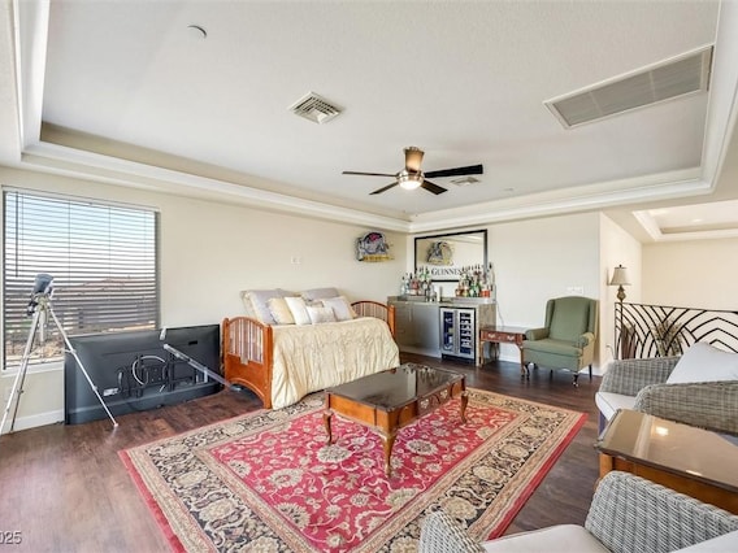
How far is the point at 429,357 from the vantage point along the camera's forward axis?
226 inches

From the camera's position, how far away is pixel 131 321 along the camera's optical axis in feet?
11.6

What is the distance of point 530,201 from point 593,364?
240 centimetres

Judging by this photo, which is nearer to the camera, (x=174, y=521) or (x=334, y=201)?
(x=174, y=521)

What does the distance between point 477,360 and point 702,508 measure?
421 cm

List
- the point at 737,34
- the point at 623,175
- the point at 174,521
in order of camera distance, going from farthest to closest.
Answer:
the point at 623,175, the point at 174,521, the point at 737,34

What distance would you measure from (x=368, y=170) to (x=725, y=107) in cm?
281

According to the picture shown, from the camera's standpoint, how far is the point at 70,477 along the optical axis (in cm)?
217

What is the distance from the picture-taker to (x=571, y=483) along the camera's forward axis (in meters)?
2.15

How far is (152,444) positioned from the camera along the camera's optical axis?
2.61 metres

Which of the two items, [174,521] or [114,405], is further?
[114,405]

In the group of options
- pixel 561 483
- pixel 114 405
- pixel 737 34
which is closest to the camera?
pixel 737 34

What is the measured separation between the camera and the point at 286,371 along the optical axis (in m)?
3.46

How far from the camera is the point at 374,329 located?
453 centimetres

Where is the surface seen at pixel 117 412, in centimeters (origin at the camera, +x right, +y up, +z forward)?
(-235, -127, 317)

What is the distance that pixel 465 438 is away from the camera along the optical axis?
2721mm

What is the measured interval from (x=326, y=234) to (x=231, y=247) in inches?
62.5

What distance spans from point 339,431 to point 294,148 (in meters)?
2.59

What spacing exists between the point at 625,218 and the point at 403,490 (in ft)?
17.1

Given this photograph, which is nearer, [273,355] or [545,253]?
[273,355]

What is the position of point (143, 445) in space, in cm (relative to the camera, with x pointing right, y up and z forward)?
(-172, -129, 259)

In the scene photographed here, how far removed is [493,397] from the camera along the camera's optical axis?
3.67 m

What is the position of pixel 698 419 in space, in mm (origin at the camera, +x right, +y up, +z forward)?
(1747, -762, 1848)
